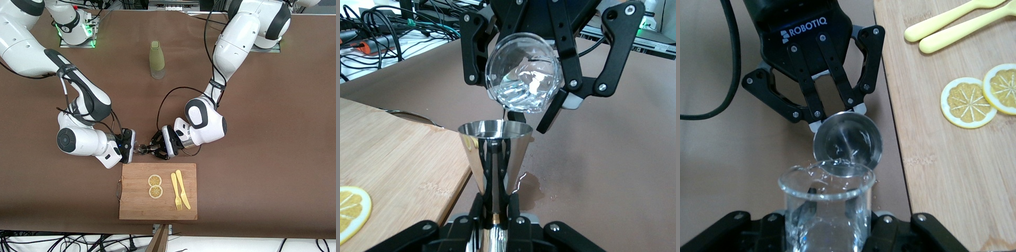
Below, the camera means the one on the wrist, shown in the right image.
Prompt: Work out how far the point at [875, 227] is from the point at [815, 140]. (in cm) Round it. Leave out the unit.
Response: 8

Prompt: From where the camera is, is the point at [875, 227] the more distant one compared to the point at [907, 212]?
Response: no

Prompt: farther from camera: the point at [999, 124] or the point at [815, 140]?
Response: point at [999, 124]

